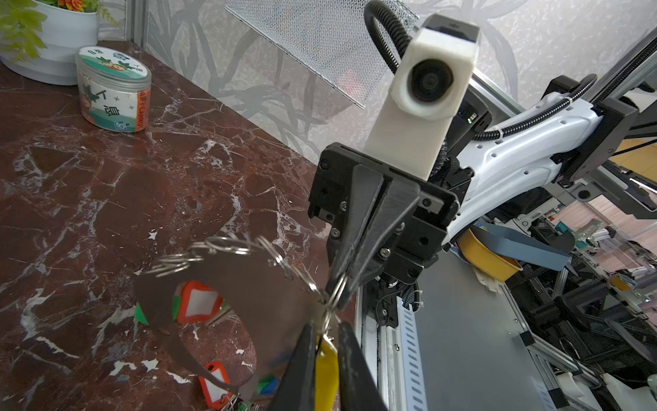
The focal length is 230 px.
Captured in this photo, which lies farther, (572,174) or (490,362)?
(490,362)

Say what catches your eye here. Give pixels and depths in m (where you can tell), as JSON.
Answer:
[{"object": "keyring", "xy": [228, 246]}, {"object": "keys", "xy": [327, 361], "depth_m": 0.090}]

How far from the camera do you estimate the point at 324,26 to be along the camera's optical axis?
539 mm

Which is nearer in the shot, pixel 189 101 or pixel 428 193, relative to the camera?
pixel 428 193

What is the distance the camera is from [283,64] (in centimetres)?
60.3

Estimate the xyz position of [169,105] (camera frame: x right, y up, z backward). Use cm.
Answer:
(-33.3, 19.6, -48.8)

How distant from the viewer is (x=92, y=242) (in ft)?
0.846

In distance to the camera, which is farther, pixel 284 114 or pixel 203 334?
pixel 284 114

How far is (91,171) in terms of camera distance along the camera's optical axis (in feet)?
1.014

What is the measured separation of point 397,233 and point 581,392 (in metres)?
0.791

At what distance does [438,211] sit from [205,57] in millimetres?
723

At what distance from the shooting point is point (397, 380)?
338mm

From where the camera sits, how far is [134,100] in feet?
1.171

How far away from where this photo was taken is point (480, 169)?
279mm

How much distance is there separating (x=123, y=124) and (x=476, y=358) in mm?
752

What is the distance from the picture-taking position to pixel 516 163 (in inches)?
11.77

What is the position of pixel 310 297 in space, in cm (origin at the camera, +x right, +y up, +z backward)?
(-0.7, -3.8, -10.1)

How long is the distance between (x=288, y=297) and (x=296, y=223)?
1.156 feet
